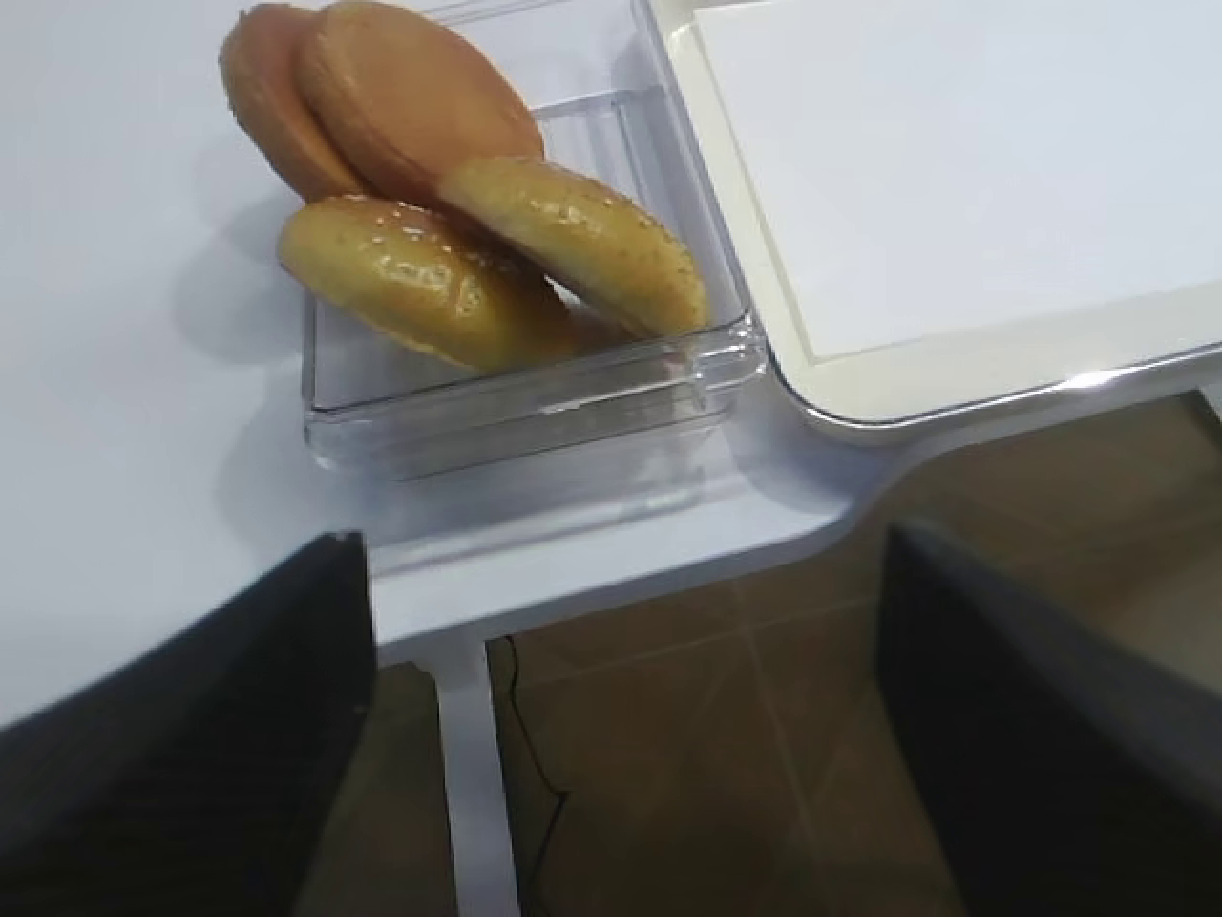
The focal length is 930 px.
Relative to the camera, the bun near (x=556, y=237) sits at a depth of 25.2 centimeters.
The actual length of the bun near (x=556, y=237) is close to 8.2 centimeters.
